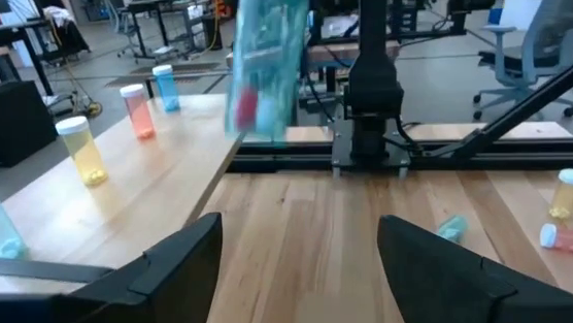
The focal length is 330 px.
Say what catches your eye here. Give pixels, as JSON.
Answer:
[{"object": "teal medicine bottle", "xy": [269, 55]}]

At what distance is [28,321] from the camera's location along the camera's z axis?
0.033m

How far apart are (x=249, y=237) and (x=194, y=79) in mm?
3743

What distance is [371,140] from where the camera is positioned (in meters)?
0.543

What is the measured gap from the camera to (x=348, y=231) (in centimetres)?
43.6

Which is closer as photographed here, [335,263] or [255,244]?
[335,263]

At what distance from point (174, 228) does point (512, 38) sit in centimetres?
302.5

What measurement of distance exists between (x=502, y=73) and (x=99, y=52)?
17.795 ft

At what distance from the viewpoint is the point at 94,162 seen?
0.311 meters

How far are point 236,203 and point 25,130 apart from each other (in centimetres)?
303.0

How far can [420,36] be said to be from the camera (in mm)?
1510

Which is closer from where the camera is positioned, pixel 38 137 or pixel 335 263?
pixel 335 263

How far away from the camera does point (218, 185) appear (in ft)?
1.850

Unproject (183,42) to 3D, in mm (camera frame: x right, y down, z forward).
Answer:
(-1604, -1849, 5210)

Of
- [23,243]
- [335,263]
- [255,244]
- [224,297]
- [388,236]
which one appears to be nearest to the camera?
[388,236]

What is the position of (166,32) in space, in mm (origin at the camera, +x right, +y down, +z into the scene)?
(-1901, -2035, 5265)

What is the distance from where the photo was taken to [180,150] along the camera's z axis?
36.2 cm

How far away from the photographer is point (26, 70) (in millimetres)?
3659
